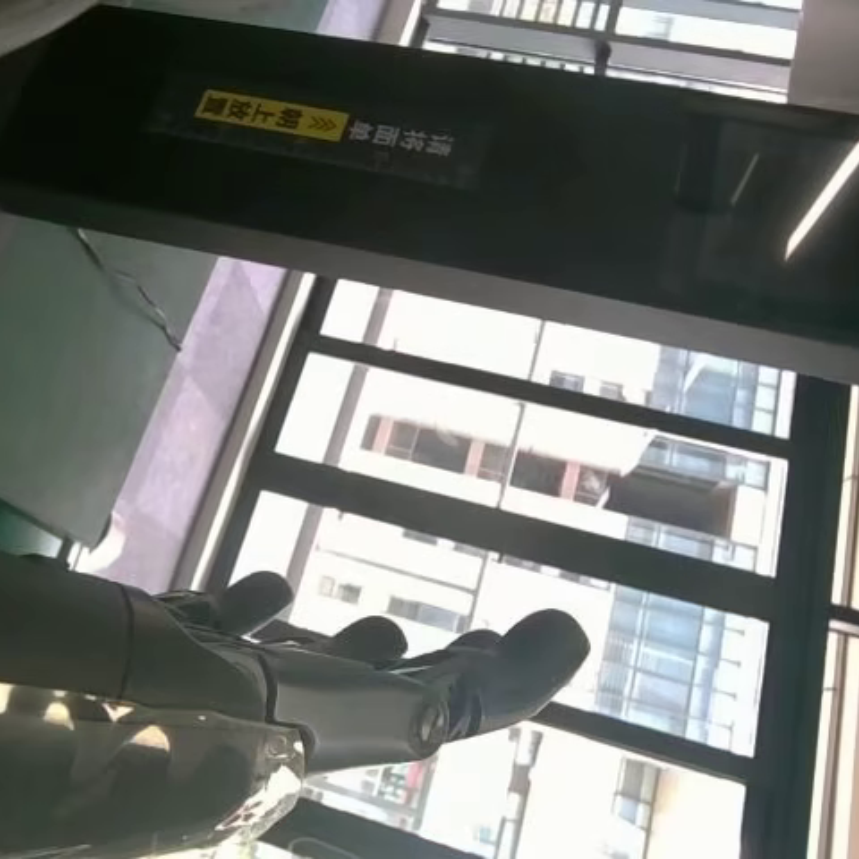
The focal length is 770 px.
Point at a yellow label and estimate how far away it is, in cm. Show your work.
Location: (235, 108)
Opposite edges: (199, 102), (345, 128)
Size in the image = √((345 - 199)² + (128 - 102)²) = 148 px
Physical size ≈ 8.9 cm
Distance from the camera = focal length × physical size / size in the image = 770 × 8.9 / 148 = 46.3 cm
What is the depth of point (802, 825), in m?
2.24
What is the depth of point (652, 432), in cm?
275.2
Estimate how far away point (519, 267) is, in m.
0.40
